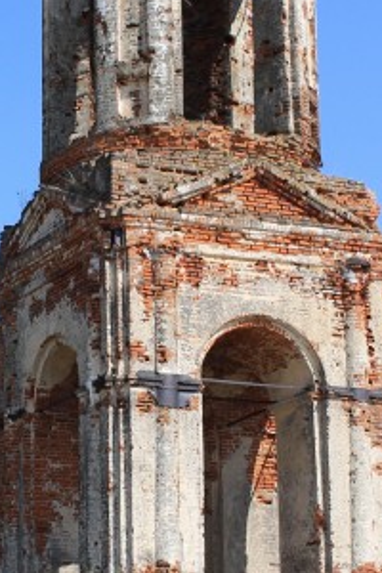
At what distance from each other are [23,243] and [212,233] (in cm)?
284

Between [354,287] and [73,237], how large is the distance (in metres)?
2.94

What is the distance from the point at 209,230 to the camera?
1688 centimetres

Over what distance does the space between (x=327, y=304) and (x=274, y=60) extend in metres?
3.00

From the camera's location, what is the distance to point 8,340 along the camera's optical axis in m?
19.2

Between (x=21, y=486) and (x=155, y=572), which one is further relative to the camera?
(x=21, y=486)

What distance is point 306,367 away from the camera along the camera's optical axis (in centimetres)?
1733

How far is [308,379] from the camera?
1732 centimetres

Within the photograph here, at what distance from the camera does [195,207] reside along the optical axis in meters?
16.9

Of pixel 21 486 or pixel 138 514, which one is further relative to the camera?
pixel 21 486

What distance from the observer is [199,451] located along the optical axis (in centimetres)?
1614

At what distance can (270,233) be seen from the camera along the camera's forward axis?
1727cm

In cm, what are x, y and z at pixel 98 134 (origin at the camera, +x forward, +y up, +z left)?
(1797, 162, 99)

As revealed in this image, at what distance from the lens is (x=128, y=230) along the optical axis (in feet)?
53.7

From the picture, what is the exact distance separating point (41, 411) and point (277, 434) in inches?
105

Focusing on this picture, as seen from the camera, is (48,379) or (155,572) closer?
(155,572)

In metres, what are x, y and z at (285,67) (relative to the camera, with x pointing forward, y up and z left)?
(18.61, 2.40, -1.03)

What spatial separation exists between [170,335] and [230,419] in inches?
117

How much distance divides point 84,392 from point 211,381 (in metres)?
1.28

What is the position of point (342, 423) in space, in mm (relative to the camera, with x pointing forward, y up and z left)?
(17038, -1367, -1516)

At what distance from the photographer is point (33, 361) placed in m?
18.4
